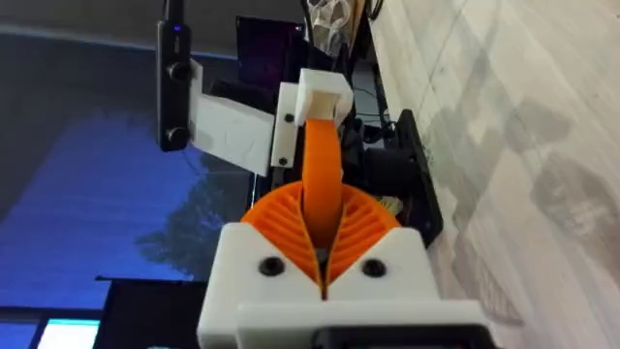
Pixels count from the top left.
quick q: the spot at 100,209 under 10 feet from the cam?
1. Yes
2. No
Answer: 1
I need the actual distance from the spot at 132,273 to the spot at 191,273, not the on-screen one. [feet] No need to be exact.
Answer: 1 foot
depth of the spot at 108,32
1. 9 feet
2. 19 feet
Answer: 1
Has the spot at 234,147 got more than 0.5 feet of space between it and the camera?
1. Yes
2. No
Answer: 1
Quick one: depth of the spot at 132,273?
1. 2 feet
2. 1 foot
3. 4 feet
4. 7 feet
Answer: 4
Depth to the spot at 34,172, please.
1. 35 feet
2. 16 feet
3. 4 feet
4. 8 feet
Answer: 4
